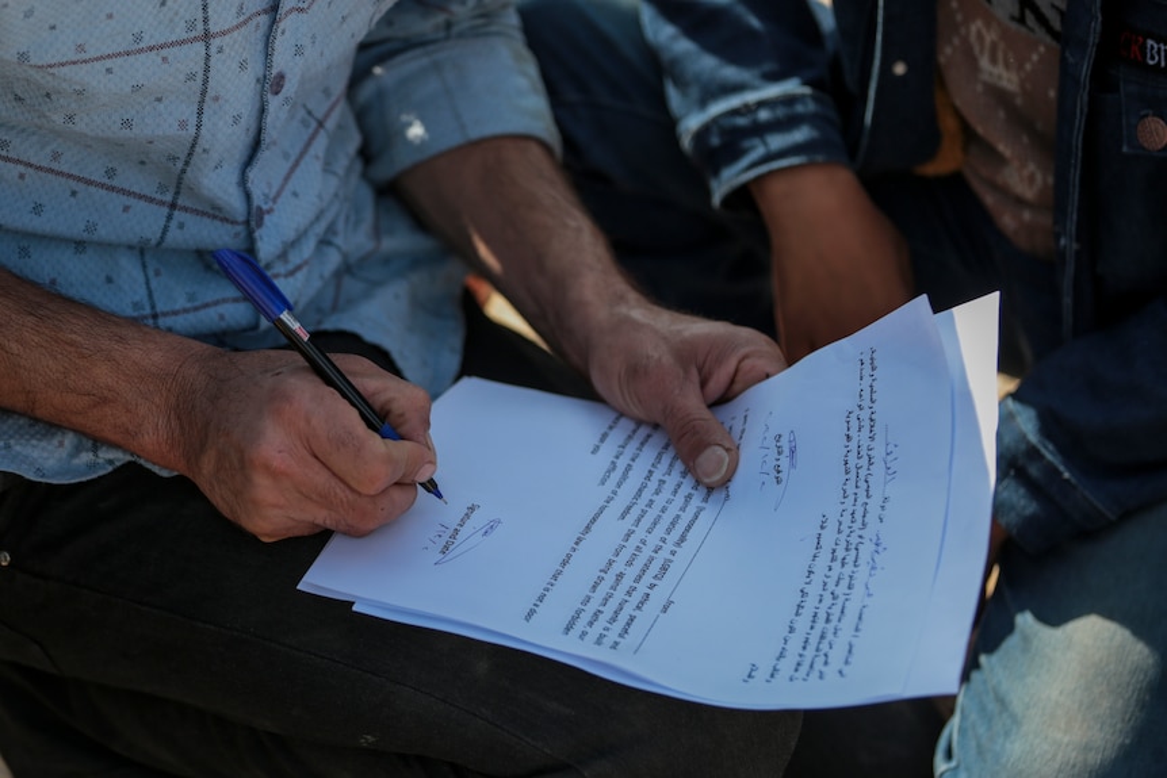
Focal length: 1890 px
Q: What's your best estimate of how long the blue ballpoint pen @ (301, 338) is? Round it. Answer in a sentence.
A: Judging from the image, the blue ballpoint pen @ (301, 338) is about 6 inches long.
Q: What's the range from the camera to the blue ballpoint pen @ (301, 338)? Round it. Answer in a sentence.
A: The range from the camera to the blue ballpoint pen @ (301, 338) is 31 inches.
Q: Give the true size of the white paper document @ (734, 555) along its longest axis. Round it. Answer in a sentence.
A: Measured along its longest side, the white paper document @ (734, 555) is about 11 inches.
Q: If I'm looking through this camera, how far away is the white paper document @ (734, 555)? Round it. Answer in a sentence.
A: The range from the camera to the white paper document @ (734, 555) is 31 inches.
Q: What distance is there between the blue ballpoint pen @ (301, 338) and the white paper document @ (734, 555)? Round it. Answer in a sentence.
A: distance from the blue ballpoint pen @ (301, 338) to the white paper document @ (734, 555) is roughly 8 inches
